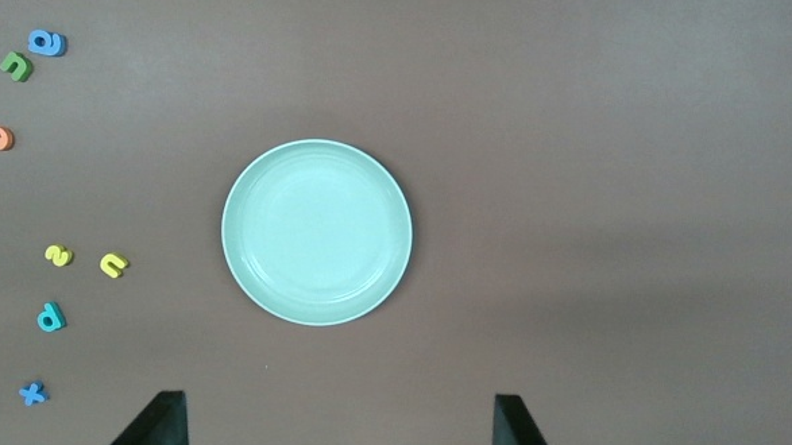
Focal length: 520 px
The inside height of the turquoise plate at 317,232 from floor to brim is 0.020m.
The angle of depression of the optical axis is 80 deg.
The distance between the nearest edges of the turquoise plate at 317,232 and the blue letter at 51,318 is 0.212m.
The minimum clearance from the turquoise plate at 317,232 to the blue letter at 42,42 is 0.225m.
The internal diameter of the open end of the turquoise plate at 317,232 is 0.188m.
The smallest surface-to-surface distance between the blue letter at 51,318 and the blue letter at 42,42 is 0.269m.
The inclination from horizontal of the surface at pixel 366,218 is 2 deg.
